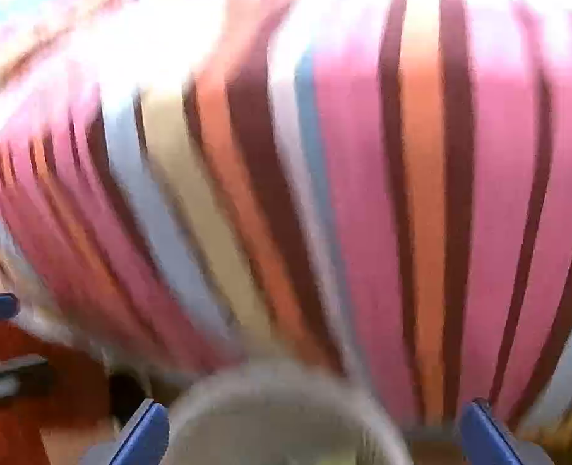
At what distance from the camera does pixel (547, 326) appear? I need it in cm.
16.7 cm
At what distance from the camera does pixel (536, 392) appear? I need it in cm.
20.9 cm
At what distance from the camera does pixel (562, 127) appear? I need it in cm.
11.2 cm
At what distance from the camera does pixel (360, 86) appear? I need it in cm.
14.3 cm
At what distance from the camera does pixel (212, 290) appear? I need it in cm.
25.5 cm
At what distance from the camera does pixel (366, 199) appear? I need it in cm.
16.6 cm
